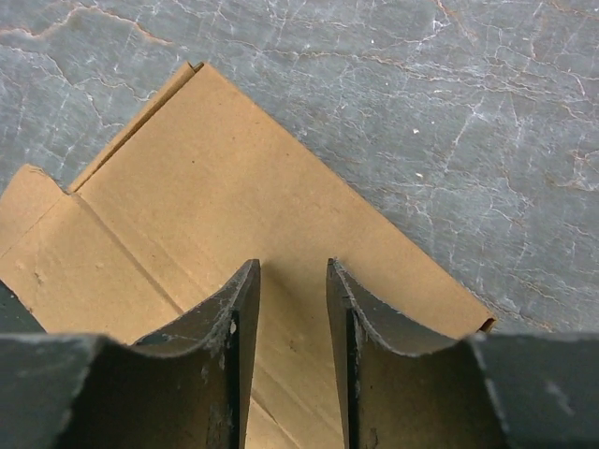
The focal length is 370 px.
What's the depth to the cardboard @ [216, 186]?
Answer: Roughly 0.169 m
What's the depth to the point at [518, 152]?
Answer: Roughly 0.201 m
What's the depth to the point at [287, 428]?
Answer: Roughly 0.151 m
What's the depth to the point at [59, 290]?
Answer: Roughly 0.179 m
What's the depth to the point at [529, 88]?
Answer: Roughly 0.205 m
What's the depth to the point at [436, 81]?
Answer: Roughly 0.213 m
